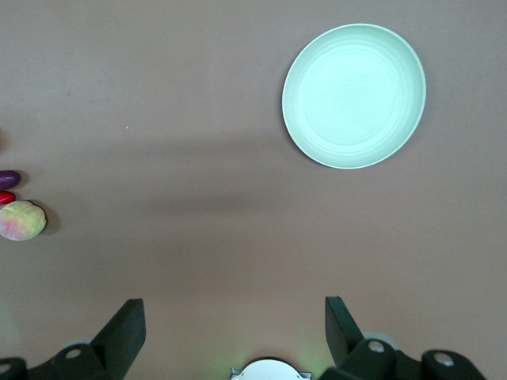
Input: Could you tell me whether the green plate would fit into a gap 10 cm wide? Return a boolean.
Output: false
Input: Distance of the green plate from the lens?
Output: About 50.4 cm.
